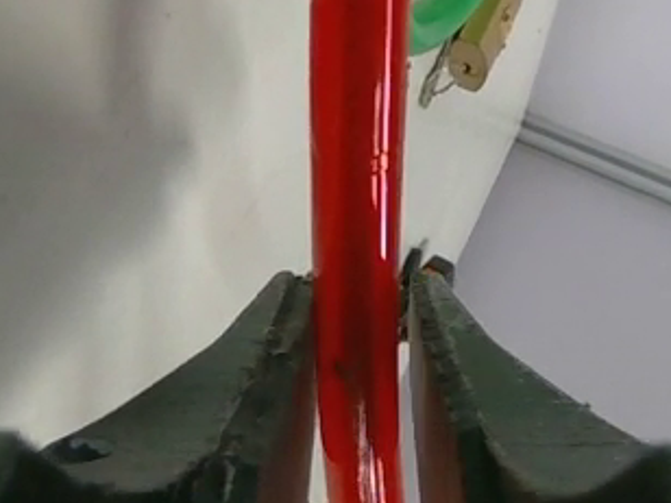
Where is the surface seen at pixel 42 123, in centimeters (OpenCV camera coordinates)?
(-3.7, -1.6, 10.9)

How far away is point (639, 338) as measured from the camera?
2.802 feet

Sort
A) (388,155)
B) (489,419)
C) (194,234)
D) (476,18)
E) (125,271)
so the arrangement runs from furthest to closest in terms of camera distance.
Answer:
(476,18) → (194,234) → (125,271) → (388,155) → (489,419)

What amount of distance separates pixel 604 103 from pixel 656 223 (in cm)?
14.9

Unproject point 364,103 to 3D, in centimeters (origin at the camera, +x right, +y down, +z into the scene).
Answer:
(0.4, -1.9, 10.8)

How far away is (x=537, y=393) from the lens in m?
0.092

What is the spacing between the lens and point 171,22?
127mm

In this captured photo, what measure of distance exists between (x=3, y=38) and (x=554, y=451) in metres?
0.072

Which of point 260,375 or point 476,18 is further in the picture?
point 476,18

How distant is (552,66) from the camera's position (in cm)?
83.4

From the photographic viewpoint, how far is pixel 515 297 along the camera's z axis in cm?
87.4

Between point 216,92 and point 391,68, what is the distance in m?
0.055

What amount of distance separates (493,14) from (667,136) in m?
0.590

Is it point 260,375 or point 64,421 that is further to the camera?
point 64,421

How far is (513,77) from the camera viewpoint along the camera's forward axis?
0.617 metres

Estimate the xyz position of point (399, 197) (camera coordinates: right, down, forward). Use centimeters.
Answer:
(0.9, -0.8, 11.9)

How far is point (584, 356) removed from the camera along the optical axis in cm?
84.9

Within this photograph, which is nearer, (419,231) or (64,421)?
(64,421)

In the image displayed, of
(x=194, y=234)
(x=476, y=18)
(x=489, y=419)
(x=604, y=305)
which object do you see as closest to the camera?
(x=489, y=419)

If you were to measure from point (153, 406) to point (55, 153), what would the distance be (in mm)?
43

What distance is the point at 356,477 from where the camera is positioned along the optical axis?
133 mm

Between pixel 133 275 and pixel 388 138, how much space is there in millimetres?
64

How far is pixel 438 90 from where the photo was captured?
0.351 metres
